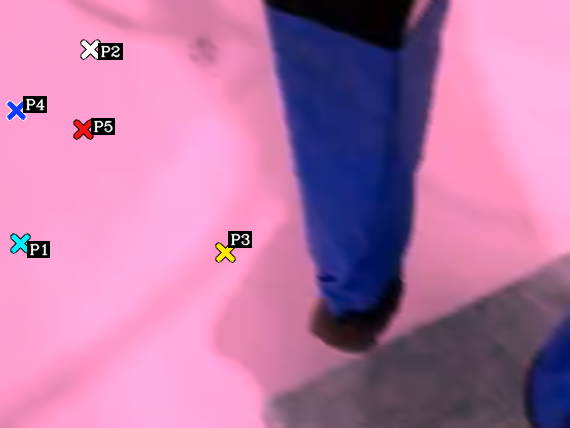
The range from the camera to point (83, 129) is 17cm.
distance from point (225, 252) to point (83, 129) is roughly 3cm
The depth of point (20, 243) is 16cm.
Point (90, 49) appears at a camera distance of 18cm.
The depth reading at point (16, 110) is 17cm.
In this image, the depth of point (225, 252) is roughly 17cm.
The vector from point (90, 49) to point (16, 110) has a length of 2cm.
